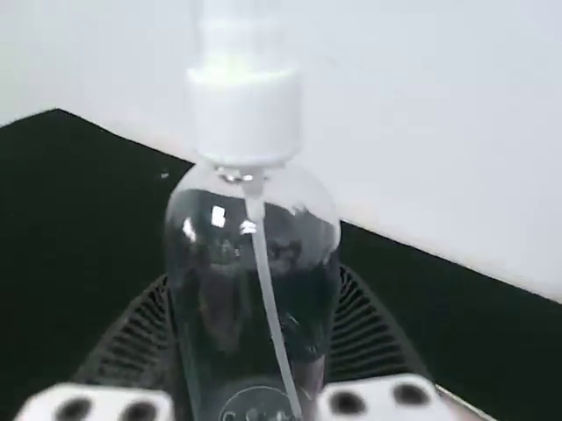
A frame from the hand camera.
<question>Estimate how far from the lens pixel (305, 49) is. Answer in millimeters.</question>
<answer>roughly 273mm</answer>
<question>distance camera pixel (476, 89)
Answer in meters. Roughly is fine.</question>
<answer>roughly 0.24m</answer>
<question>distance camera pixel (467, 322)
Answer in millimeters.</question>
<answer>roughly 225mm</answer>
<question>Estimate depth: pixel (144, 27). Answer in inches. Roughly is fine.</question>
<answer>roughly 13in</answer>
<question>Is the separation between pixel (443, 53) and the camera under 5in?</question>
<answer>no</answer>
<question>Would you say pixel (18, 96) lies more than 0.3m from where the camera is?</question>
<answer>yes</answer>
